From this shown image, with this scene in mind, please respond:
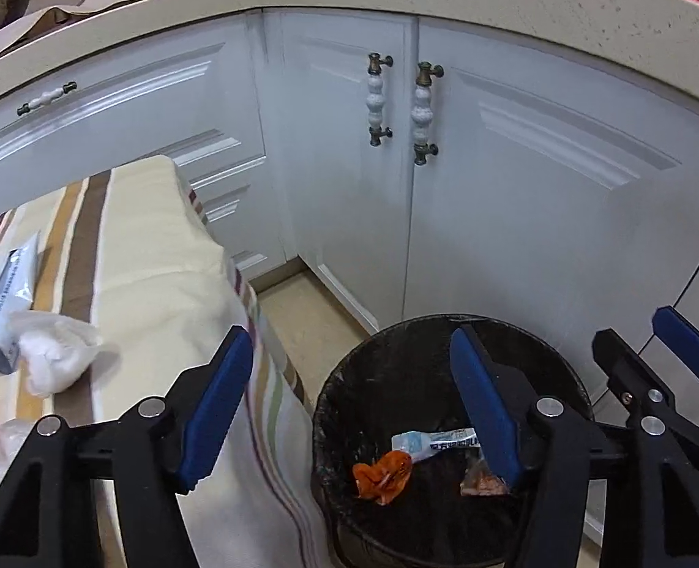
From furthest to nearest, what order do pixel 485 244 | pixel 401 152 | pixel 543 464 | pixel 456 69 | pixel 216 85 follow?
pixel 216 85 > pixel 401 152 > pixel 485 244 > pixel 456 69 > pixel 543 464

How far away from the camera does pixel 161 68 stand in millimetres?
512

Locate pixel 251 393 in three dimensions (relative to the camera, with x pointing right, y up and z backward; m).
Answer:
(-0.063, -0.072, -0.231)

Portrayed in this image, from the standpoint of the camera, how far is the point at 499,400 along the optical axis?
0.267 feet

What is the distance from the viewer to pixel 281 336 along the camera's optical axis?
933mm

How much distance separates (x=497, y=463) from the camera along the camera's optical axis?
0.237ft

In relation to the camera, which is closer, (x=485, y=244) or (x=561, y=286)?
(x=561, y=286)

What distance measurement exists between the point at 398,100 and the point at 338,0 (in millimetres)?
148

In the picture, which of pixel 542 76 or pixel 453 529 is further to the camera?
pixel 453 529

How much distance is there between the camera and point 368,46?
388 mm

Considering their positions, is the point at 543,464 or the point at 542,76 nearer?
the point at 543,464

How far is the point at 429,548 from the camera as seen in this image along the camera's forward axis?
259 millimetres

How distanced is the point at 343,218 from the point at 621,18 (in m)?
0.559

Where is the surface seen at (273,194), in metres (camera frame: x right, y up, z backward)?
(-0.174, 0.202, -0.831)

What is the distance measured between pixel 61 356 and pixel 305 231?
2.455 feet

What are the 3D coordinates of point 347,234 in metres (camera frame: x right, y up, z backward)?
(-0.003, 0.090, -0.686)

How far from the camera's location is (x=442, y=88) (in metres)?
0.342

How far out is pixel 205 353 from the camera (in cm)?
18.3

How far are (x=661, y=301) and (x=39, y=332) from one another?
431 mm

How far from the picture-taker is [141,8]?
0.409 meters

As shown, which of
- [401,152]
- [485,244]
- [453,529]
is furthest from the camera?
[401,152]

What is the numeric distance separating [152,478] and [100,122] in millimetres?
663

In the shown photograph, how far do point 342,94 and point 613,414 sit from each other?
54.6 cm
